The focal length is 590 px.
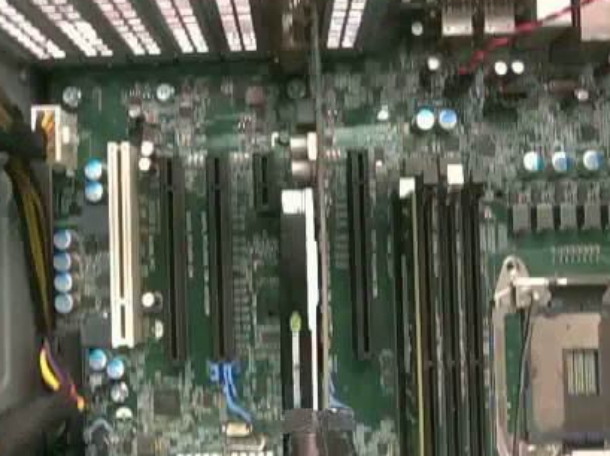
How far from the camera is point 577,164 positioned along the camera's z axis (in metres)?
0.261

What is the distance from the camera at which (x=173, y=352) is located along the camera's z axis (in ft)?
0.823

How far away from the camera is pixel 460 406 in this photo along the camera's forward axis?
0.824 feet

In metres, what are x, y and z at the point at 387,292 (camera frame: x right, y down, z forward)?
(0.035, 0.028, 0.254)

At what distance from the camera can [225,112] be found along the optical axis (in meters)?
0.261

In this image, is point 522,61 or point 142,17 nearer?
point 142,17

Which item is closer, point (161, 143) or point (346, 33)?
point (346, 33)

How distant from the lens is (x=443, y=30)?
249 mm

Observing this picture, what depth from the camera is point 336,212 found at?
25.7cm

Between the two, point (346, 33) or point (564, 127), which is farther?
point (564, 127)

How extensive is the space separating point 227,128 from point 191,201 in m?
0.036

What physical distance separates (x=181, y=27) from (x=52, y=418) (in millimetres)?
149

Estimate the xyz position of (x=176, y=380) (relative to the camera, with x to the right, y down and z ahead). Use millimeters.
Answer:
(-56, 66, 251)

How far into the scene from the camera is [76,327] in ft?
0.825

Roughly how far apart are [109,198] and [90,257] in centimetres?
3.0

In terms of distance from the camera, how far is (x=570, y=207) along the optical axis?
0.253 m

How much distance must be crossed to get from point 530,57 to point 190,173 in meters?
0.158

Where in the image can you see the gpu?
(316, 257)
